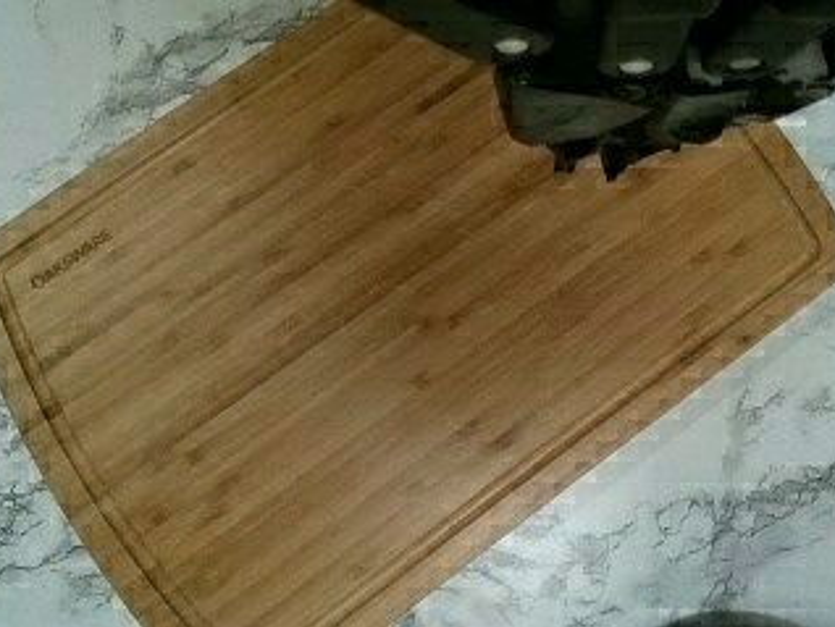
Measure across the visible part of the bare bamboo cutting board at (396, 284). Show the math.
Real span ~ 29.3 cm
Edge pixels: (246, 63), (544, 501)
Span in pixels = sqrt((544 - 246)**2 + (501 - 63)**2) = 530 px
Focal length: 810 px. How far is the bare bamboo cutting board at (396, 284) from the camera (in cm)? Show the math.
Depth = focal length * real span / span in pixels = 810 * 29.3 / 530 = 44.8 cm
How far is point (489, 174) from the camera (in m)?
0.442
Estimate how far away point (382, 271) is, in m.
0.433
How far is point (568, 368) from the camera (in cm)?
41.8
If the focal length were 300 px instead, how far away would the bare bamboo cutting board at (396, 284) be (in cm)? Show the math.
Depth = focal length * real span / span in pixels = 300 * 29.3 / 530 = 16.6 cm
